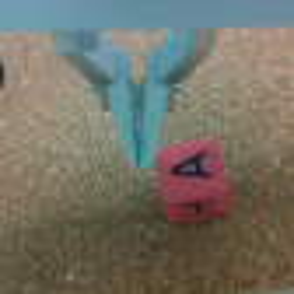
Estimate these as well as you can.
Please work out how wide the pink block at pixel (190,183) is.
About 31 millimetres.
